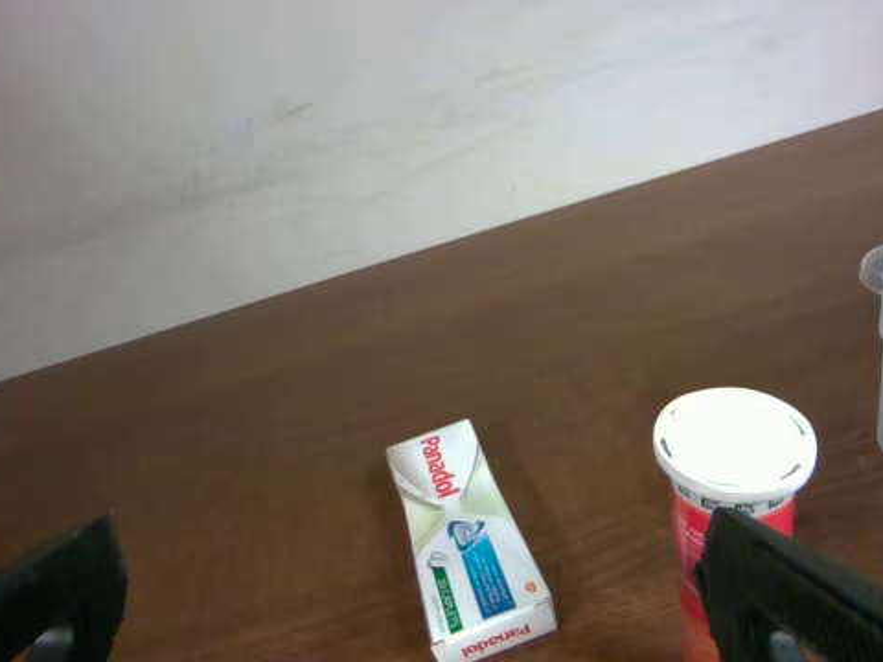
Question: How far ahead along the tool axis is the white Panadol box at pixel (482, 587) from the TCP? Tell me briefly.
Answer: Something like 10.5 cm.

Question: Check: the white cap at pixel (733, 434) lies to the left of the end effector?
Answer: no

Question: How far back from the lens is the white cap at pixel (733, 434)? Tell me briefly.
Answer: Roughly 14.3 cm.

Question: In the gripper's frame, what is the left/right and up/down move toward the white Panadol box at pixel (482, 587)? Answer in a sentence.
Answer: It needs 2.7 cm to the right and 13.2 cm down.

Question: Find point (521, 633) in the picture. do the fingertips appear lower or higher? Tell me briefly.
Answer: In the picture, the fingertips appear higher than point (521, 633).

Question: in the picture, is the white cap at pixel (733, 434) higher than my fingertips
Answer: Yes.

